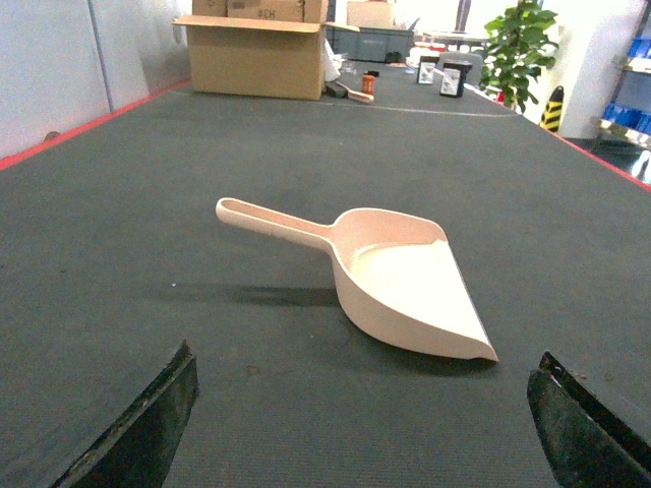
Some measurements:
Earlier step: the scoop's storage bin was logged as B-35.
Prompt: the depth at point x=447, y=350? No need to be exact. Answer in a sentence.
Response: The z-distance from the camera to point x=447, y=350 is 15 in.

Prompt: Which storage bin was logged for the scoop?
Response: B-35

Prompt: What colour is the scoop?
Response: The scoop is a pale peach pink.

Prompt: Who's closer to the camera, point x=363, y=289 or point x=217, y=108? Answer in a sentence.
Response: Between point x=217, y=108 and point x=363, y=289, the nearer to the camera turns out to be point x=363, y=289.

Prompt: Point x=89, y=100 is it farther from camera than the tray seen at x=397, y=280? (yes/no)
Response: Yes

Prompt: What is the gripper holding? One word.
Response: Nothing

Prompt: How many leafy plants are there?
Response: One plant

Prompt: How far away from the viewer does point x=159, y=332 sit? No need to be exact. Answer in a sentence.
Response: The camera is separated from point x=159, y=332 by 15 in.

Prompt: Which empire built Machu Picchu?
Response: The Inca Empire

